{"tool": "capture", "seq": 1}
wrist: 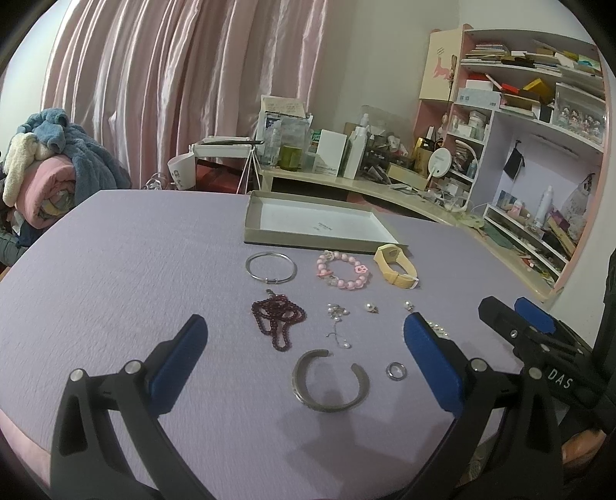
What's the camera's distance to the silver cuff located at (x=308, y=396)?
17.5 cm
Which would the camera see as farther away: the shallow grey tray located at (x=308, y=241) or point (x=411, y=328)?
The shallow grey tray located at (x=308, y=241)
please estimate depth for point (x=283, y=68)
91.9 cm
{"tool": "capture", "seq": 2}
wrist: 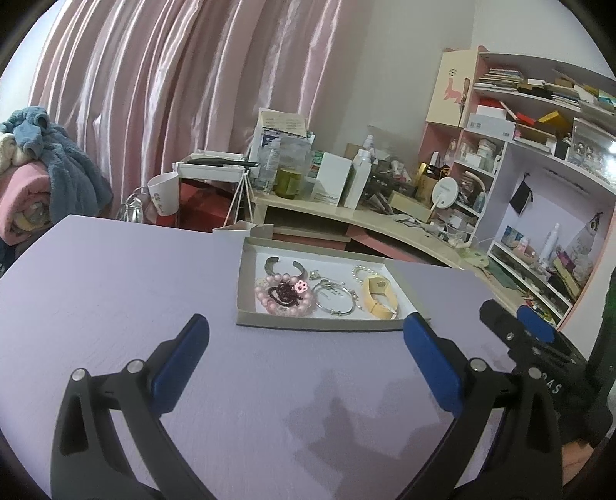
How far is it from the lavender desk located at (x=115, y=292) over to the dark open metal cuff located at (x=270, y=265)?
25.7 cm
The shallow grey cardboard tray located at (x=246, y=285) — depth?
33.4 cm
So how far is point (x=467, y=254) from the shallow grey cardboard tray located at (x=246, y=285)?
91.6 cm
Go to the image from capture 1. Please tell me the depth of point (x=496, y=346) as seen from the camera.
25.0 cm
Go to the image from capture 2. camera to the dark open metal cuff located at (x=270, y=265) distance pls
40.3 cm
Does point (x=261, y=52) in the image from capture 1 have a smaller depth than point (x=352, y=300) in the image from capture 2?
No
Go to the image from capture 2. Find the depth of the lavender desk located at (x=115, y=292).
23.7 cm
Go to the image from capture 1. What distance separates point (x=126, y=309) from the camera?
20.1 cm
